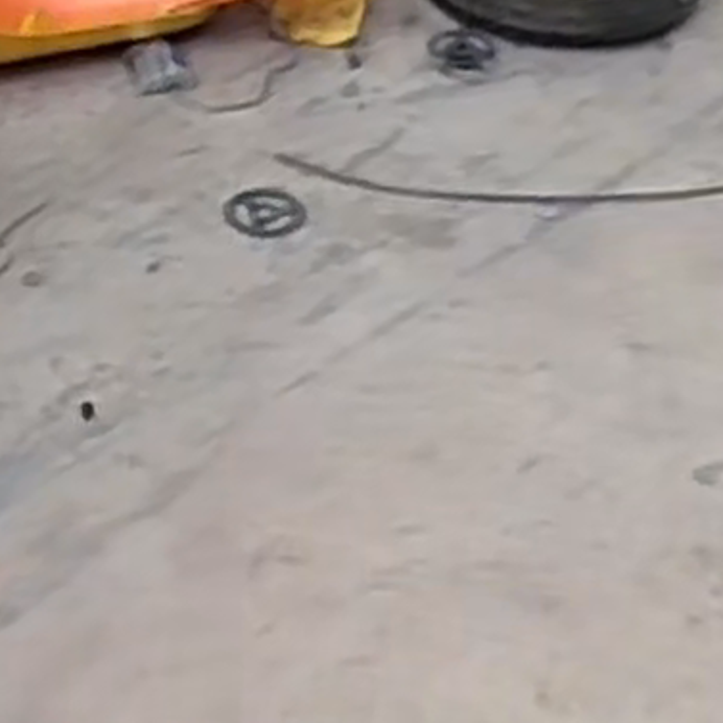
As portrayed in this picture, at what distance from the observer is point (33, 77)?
1.772m

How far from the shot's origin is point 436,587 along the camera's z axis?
118.7 centimetres

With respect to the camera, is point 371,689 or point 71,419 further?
point 71,419

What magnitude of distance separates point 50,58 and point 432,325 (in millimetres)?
684

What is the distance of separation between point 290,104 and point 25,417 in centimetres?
58.9

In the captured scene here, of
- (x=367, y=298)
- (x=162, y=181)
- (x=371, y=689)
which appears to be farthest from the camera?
(x=162, y=181)

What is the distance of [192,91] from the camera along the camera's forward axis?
5.741ft

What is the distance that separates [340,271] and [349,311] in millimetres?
69

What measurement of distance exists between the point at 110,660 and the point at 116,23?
94.3 cm

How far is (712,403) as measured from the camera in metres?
1.390

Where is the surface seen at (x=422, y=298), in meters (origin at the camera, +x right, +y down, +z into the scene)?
(0.058, -0.060, 1.446)

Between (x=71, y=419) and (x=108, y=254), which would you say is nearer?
(x=71, y=419)

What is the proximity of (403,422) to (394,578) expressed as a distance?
0.576ft

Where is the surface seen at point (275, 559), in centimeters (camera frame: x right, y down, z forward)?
(-7.0, 16.2, 117.4)

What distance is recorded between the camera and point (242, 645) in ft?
3.675

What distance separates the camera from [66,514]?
1.201 m

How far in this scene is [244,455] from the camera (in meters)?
1.246

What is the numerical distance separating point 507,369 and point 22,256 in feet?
1.675

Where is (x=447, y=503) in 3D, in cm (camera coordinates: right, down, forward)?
(7.4, 12.3, 125.5)

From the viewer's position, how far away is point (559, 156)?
169.4cm

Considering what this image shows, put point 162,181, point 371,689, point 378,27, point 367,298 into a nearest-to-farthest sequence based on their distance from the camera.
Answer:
point 371,689 → point 367,298 → point 162,181 → point 378,27

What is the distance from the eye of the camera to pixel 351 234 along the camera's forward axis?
152.8 cm
